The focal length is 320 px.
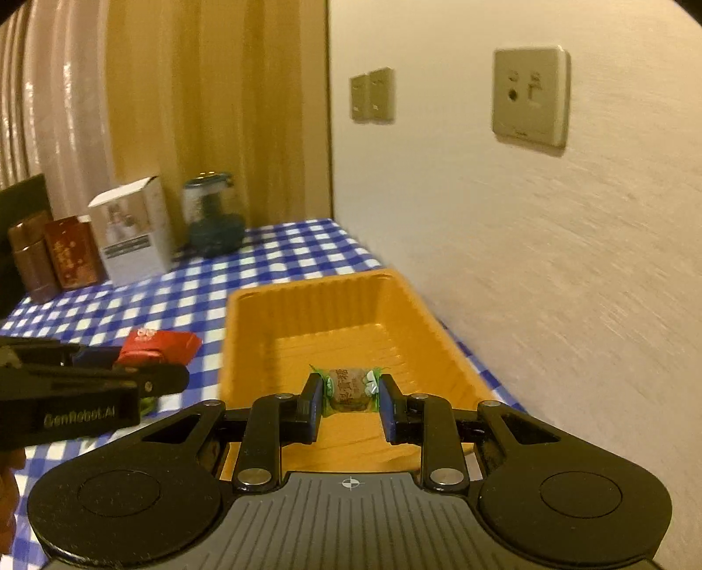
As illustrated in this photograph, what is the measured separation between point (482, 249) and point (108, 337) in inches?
21.55

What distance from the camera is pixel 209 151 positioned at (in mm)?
621

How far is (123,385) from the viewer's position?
106 millimetres

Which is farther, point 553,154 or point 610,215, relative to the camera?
point 553,154

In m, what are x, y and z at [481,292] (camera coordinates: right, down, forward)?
(0.146, -0.013, 0.345)

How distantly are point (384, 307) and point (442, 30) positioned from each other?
1.180 feet

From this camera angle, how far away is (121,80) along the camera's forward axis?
453 mm

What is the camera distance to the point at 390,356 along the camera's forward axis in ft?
1.240

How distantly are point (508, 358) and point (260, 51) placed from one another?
2.433 feet

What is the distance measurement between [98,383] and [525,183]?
0.325 metres

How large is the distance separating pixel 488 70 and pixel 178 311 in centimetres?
52.9

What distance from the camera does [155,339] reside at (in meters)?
0.176

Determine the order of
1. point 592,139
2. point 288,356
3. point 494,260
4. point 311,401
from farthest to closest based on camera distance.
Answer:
point 288,356
point 494,260
point 592,139
point 311,401

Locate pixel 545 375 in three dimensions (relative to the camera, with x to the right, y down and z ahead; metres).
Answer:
(0.186, 0.068, 0.267)

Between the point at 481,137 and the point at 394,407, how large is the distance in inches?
11.66

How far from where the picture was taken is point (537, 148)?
222 millimetres

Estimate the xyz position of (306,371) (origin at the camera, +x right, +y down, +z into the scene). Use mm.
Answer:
(-48, 76, 363)

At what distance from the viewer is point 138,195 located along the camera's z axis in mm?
490

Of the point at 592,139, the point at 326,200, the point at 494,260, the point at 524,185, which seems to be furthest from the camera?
the point at 326,200

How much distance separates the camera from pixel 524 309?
285 millimetres

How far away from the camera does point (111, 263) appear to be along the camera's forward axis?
1.748 feet

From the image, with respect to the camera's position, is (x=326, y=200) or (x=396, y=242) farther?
(x=326, y=200)
